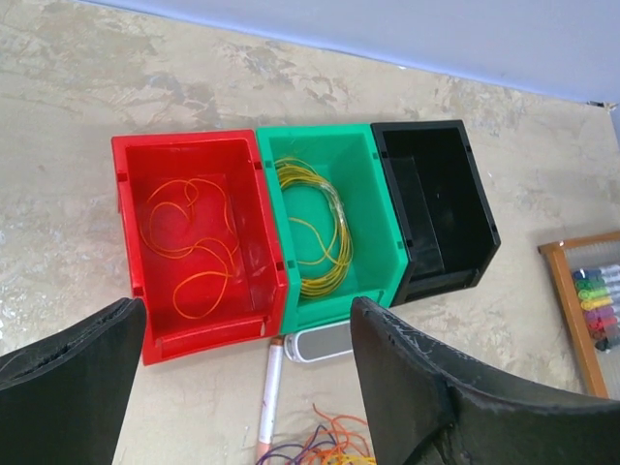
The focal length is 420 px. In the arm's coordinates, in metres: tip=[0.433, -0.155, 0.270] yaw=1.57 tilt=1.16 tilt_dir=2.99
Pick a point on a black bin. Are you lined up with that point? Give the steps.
Black bin: pixel (428, 162)
Going straight down, the gripper lands at: (175, 340)
Offset right in the image ≈ 0.284 m
Offset up in the image ≈ 0.211 m
Image right, in the arm's axes = (cos(yaw), sin(yaw)) = (cos(1.57), sin(1.57)) = (0.001, 1.000)
Image up, in the arm's axes = (-sin(yaw), cos(yaw)) = (-1.000, 0.001)
Move = offset right * image right + offset up * image up = 0.284 * (0.001, 1.000) + 0.211 * (-1.000, 0.001) = (-0.211, 0.284) m
New position = tip + move = (0.433, -0.155) + (-0.211, 0.284) = (0.222, 0.129) m
Length of the move = sqrt((-0.211)^2 + 0.284^2) = 0.354 m
Lined up (within 0.02 m)? 0.354 >= 0.02, so no
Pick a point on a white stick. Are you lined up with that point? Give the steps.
White stick: pixel (274, 358)
Going straight down, the gripper lands at: (175, 340)
Offset right in the image ≈ 0.097 m
Offset up in the image ≈ -0.013 m
Image right, in the arm's axes = (cos(yaw), sin(yaw)) = (cos(1.57), sin(1.57)) = (0.001, 1.000)
Image up, in the arm's axes = (-sin(yaw), cos(yaw)) = (-1.000, 0.001)
Move = offset right * image right + offset up * image up = 0.097 * (0.001, 1.000) + (-0.013) * (-1.000, 0.001) = (0.013, 0.097) m
New position = tip + move = (0.433, -0.155) + (0.013, 0.097) = (0.446, -0.058) m
Length of the move = sqrt(0.013^2 + 0.097^2) = 0.098 m
Lined up (within 0.02 m)? 0.098 >= 0.02, so no
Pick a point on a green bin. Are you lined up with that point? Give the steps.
Green bin: pixel (334, 147)
Going straight down, the gripper lands at: (175, 340)
Offset right in the image ≈ 0.146 m
Offset up in the image ≈ 0.193 m
Image right, in the arm's axes = (cos(yaw), sin(yaw)) = (cos(1.57), sin(1.57)) = (0.001, 1.000)
Image up, in the arm's axes = (-sin(yaw), cos(yaw)) = (-1.000, 0.001)
Move = offset right * image right + offset up * image up = 0.146 * (0.001, 1.000) + 0.193 * (-1.000, 0.001) = (-0.193, 0.146) m
New position = tip + move = (0.433, -0.155) + (-0.193, 0.146) = (0.240, -0.009) m
Length of the move = sqrt((-0.193)^2 + 0.146^2) = 0.242 m
Lined up (within 0.02 m)? 0.242 >= 0.02, so no
